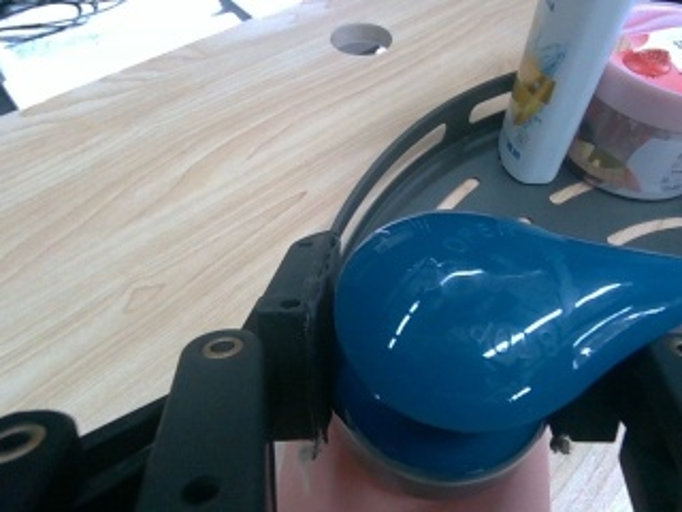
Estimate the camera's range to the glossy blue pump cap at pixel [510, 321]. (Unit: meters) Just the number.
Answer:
0.066
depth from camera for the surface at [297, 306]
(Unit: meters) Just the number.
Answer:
0.077
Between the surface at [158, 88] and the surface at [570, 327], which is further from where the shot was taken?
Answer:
surface at [158, 88]
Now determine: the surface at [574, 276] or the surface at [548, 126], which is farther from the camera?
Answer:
surface at [548, 126]
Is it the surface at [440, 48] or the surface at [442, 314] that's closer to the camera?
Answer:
surface at [442, 314]
